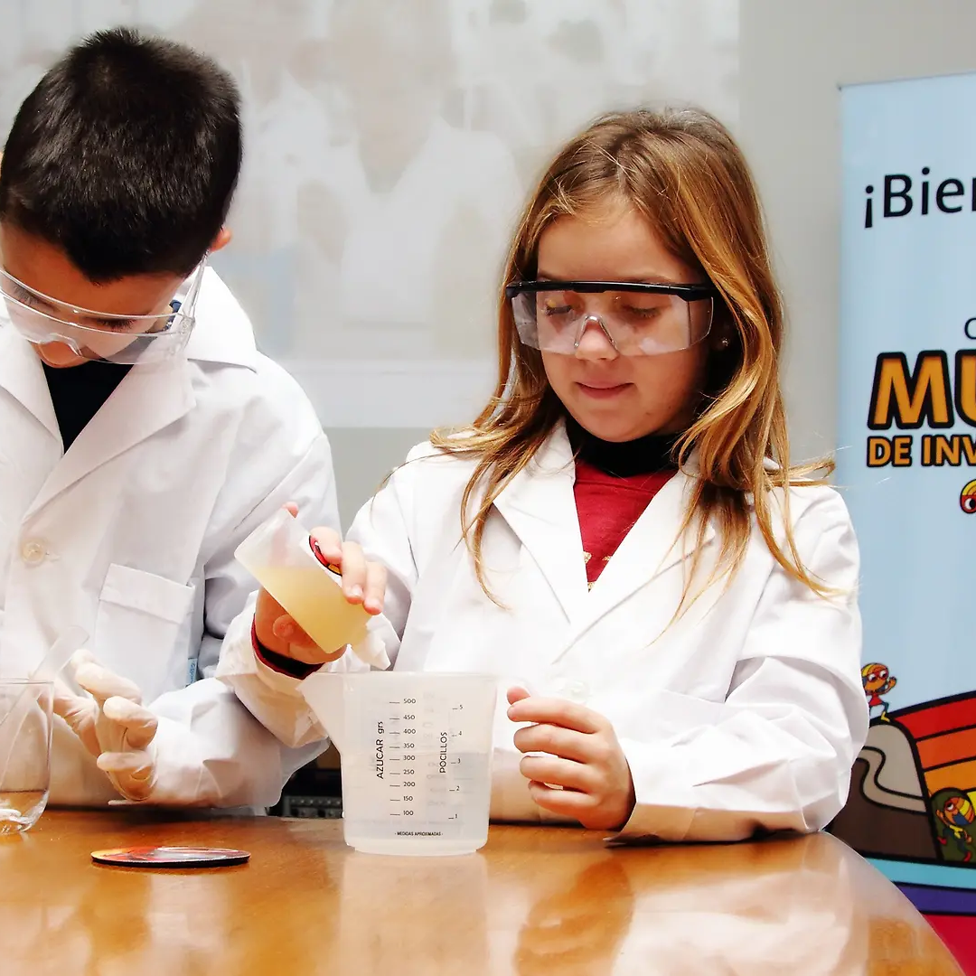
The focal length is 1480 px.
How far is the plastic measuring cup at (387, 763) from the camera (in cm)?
114.5
